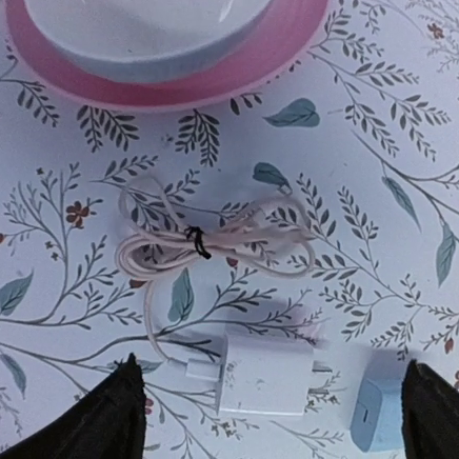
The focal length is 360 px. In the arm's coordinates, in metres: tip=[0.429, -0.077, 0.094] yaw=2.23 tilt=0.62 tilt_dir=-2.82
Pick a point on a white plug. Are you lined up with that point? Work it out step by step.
White plug: pixel (265, 375)
Spot straight below the gripper: (241, 336)
Offset right in the image ~ 0.010 m
Offset up in the image ~ -0.019 m
Image right, in the arm's axes = (cos(yaw), sin(yaw)) = (cos(2.23), sin(2.23)) = (-0.612, 0.790)
Image up, in the arm's axes = (-sin(yaw), cos(yaw)) = (-0.790, -0.612)
Move = offset right * image right + offset up * image up = 0.010 * (-0.612, 0.790) + (-0.019) * (-0.790, -0.612) = (0.009, 0.020) m
New position = tip + move = (0.429, -0.077) + (0.009, 0.020) = (0.438, -0.057) m
Length of the move = sqrt(0.009**2 + 0.020**2) = 0.022 m
Lined up (within 0.02 m)? 0.022 >= 0.02, so no
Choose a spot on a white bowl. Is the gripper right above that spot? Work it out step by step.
White bowl: pixel (160, 19)
Spot straight below the gripper: (241, 336)
Offset right in the image ~ -0.047 m
Offset up in the image ~ 0.162 m
Image right, in the arm's axes = (cos(yaw), sin(yaw)) = (cos(2.23), sin(2.23)) = (-0.612, 0.790)
Image up, in the arm's axes = (-sin(yaw), cos(yaw)) = (-0.790, -0.612)
Move = offset right * image right + offset up * image up = -0.047 * (-0.612, 0.790) + 0.162 * (-0.790, -0.612) = (-0.099, -0.136) m
New position = tip + move = (0.429, -0.077) + (-0.099, -0.136) = (0.330, -0.213) m
Length of the move = sqrt((-0.099)**2 + (-0.136)**2) = 0.168 m
Lined up (within 0.02 m)? 0.168 >= 0.02, so no
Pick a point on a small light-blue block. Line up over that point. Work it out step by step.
Small light-blue block: pixel (379, 411)
Spot straight below the gripper: (241, 336)
Offset right in the image ~ 0.071 m
Offset up in the image ~ -0.049 m
Image right, in the arm's axes = (cos(yaw), sin(yaw)) = (cos(2.23), sin(2.23)) = (-0.612, 0.790)
Image up, in the arm's axes = (-sin(yaw), cos(yaw)) = (-0.790, -0.612)
Move = offset right * image right + offset up * image up = 0.071 * (-0.612, 0.790) + (-0.049) * (-0.790, -0.612) = (-0.005, 0.086) m
New position = tip + move = (0.429, -0.077) + (-0.005, 0.086) = (0.424, 0.009) m
Length of the move = sqrt((-0.005)**2 + 0.086**2) = 0.086 m
Lined up already (within 0.02 m)? 0.086 >= 0.02, so no
